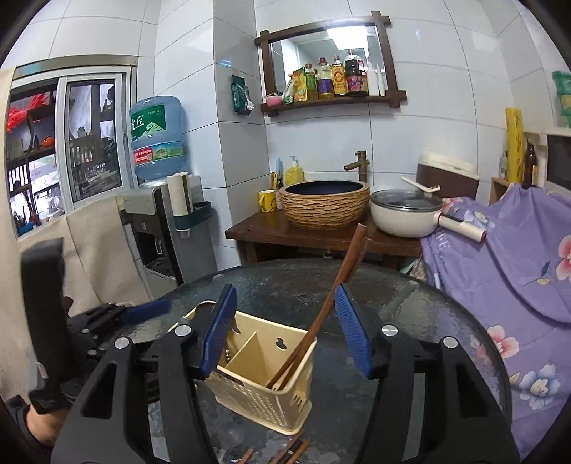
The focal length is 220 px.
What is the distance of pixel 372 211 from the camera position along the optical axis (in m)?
0.75

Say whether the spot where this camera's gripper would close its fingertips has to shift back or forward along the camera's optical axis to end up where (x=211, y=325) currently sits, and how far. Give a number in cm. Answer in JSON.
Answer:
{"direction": "back", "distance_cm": 4.3}

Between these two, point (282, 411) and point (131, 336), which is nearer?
point (282, 411)

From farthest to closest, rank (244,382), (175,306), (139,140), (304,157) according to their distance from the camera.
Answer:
1. (304,157)
2. (139,140)
3. (175,306)
4. (244,382)

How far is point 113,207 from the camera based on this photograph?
0.85 metres

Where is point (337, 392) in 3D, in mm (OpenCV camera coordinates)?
(75, 234, 247)

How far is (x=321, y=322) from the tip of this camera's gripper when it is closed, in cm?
6.5

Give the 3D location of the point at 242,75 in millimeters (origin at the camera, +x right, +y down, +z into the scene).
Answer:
(-221, -812, 925)

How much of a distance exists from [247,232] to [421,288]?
2.252ft

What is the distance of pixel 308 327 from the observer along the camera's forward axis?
1.281 feet

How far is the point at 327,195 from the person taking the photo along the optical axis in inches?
29.34

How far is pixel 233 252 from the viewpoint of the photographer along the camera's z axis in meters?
1.07

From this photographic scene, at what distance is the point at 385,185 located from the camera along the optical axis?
1.02 metres

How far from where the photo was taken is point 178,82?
0.84 m

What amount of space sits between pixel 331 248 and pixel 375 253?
0.16 meters

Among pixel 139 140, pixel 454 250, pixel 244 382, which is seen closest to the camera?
pixel 244 382

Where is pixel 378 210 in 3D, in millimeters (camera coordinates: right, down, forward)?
(319, -69, 703)

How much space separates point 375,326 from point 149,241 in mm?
1140

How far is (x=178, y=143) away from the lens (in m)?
0.87

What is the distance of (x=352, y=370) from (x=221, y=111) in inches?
39.84

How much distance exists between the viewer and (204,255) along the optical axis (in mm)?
1070

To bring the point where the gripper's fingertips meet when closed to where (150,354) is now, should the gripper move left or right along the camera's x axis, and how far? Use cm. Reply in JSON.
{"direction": "left", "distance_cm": 5.7}

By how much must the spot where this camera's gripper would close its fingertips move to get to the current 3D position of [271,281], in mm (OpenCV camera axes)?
(-38, 94, 429)

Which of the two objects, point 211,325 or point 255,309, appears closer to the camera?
point 211,325

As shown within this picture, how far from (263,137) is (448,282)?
1131mm

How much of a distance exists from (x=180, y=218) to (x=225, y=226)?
0.25 meters

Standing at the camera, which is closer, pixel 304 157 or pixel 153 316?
pixel 153 316
